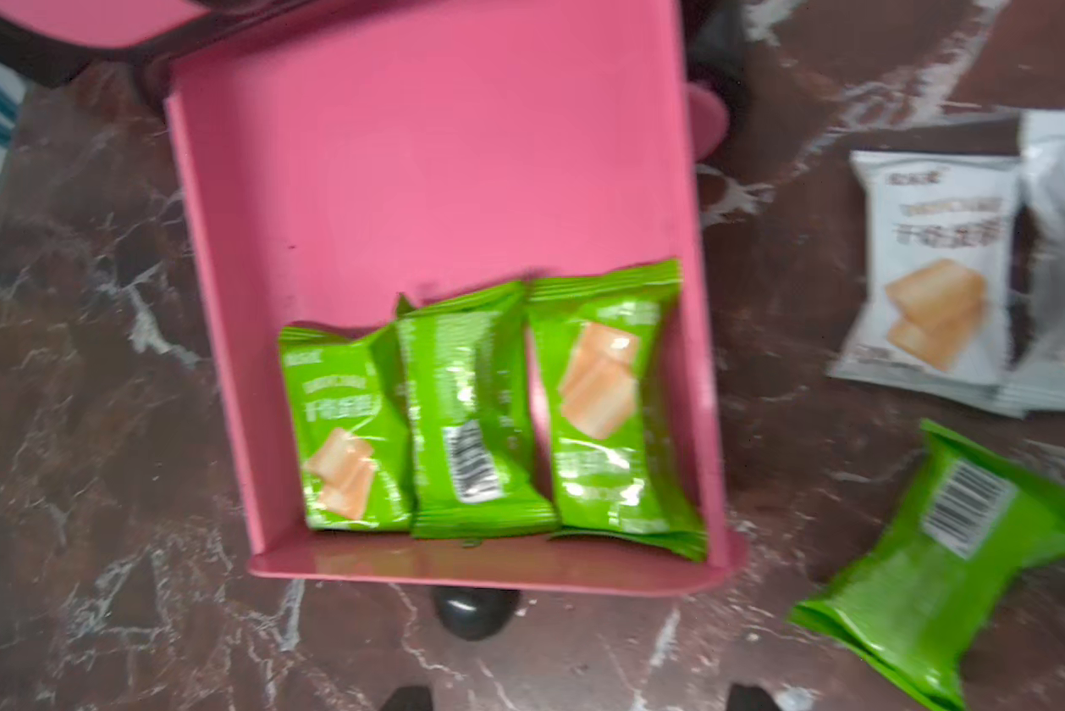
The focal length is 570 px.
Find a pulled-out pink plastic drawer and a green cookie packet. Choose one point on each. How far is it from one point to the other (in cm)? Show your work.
Pulled-out pink plastic drawer: at (433, 140), depth ≈ 19.6 cm
Green cookie packet: at (986, 521), depth ≈ 15.5 cm
Offset across the image ≈ 19.7 cm
Depth offset = 19.6 - 15.5 = 4.1 cm
Straight-line distance = sqrt(offset across the image^2 + depth offset^2) = sqrt(19.7^2 + 4.1^2) = 20.1 cm
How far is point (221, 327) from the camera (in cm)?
20.3
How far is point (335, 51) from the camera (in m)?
0.20
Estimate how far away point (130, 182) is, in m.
0.38
